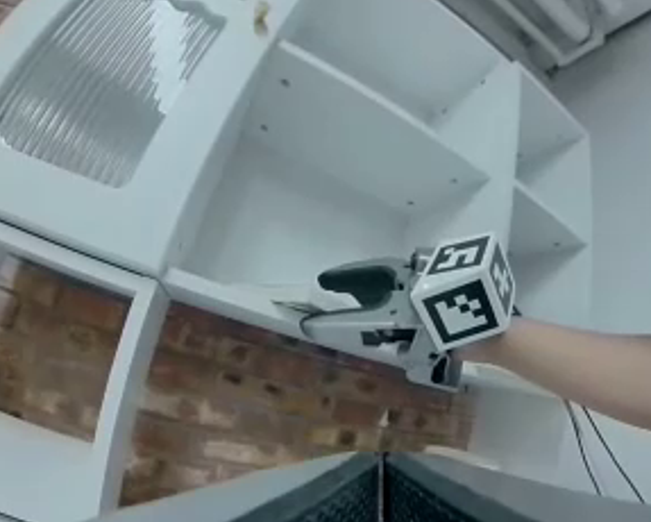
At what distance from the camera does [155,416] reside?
0.545 meters

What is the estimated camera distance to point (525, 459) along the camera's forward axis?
1.794 feet

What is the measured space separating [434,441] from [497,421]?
171 mm

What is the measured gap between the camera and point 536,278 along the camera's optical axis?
2.228 feet

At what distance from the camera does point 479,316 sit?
0.849ft

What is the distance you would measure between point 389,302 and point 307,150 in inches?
15.45

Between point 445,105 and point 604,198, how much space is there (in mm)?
677

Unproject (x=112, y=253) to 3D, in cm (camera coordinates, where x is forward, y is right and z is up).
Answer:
(28.8, -19.1, 0.9)

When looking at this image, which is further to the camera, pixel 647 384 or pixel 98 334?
pixel 98 334

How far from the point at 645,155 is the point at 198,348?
137.8cm

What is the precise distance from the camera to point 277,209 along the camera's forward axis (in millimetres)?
625

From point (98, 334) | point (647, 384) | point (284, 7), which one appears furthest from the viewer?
point (98, 334)

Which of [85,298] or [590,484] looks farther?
[590,484]

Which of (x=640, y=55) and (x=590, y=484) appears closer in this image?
(x=590, y=484)

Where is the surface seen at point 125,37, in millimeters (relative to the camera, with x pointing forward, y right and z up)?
(334, -231, 252)

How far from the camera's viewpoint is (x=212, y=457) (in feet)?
1.855

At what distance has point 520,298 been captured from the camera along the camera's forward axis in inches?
27.56

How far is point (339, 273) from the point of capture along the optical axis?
382mm

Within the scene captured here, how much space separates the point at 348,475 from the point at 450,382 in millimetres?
290

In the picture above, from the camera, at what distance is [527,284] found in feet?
2.283

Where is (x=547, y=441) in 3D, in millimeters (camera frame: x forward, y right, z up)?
(520, 421, -348)

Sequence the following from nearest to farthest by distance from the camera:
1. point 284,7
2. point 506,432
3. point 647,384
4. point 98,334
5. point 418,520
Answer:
point 418,520, point 647,384, point 284,7, point 98,334, point 506,432

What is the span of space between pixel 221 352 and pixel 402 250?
0.413 metres
